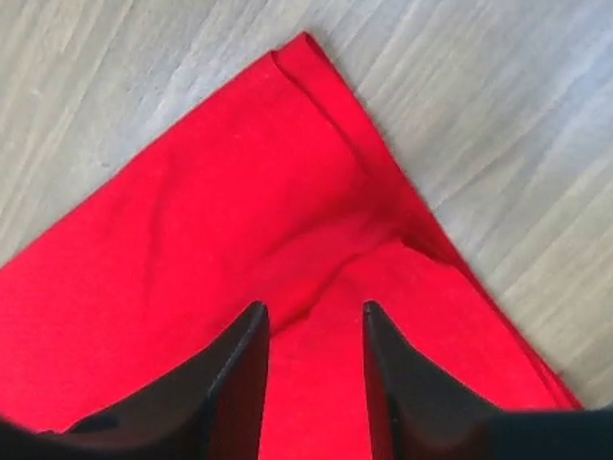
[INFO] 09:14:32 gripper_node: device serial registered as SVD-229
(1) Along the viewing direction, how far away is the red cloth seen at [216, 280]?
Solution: Around 27.8 centimeters.
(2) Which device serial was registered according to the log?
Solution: SVD-229
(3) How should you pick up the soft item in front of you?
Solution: Pinch it gently by an edge or corner and lift it slowly.
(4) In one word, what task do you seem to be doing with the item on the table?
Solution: Folding
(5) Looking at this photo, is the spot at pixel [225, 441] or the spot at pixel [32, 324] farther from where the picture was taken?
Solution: The spot at pixel [32, 324].
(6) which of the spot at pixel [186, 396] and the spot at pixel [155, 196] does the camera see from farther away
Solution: The spot at pixel [155, 196].
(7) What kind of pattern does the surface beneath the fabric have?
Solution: Streaky wood grain
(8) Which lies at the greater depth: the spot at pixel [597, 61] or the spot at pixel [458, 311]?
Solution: The spot at pixel [458, 311].
